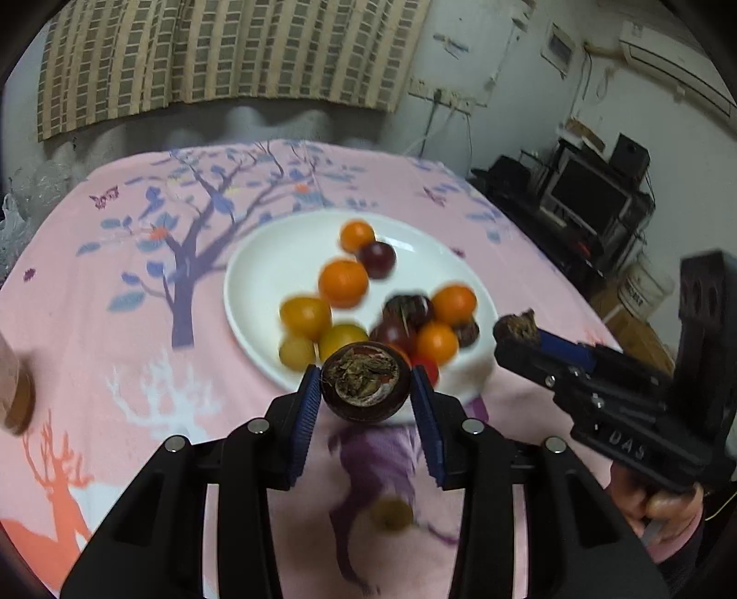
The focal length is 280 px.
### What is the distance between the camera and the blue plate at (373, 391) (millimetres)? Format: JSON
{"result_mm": null}

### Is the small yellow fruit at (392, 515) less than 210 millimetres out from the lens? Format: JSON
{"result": true}

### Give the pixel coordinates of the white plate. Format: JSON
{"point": [272, 258]}

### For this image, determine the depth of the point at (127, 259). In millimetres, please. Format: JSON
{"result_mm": 235}

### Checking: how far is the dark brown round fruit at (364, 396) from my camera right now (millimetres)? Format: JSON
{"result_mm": 106}

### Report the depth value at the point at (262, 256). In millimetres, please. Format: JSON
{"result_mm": 262}

